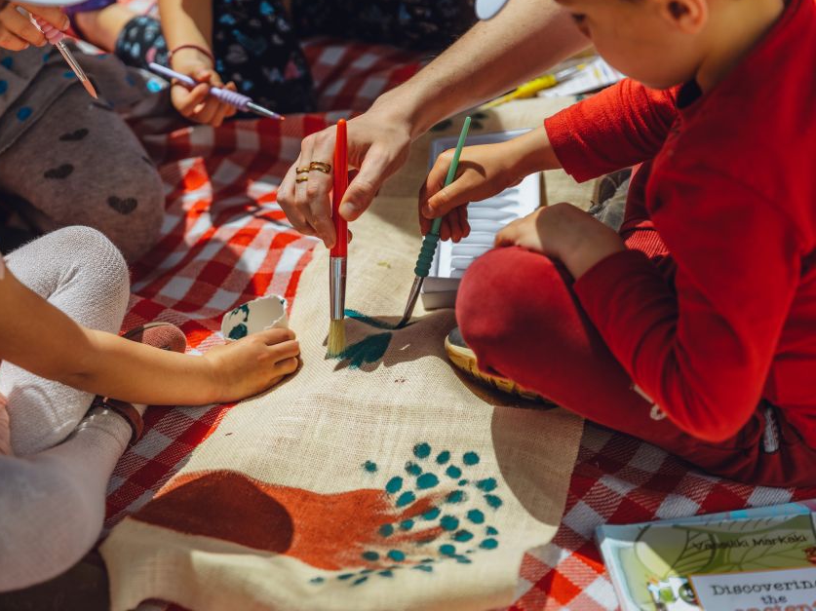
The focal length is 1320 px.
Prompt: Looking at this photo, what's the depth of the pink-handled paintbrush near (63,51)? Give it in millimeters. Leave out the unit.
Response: 1153

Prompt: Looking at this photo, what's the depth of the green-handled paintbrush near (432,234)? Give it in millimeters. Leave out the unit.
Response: 1114

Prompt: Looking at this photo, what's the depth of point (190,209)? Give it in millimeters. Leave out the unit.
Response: 1442

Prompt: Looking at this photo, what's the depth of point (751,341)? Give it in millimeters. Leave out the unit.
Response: 858

